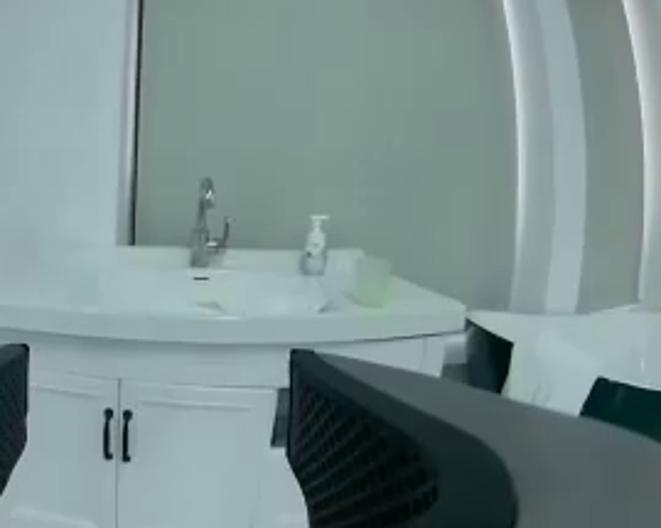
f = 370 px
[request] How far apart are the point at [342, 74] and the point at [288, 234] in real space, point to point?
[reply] ~59.8 centimeters
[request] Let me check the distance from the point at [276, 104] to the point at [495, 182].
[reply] ~93.7 centimeters
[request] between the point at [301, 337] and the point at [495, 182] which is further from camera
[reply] the point at [495, 182]
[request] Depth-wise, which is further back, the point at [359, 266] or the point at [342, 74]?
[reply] the point at [342, 74]
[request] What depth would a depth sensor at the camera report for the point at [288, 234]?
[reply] ~130.1 centimeters
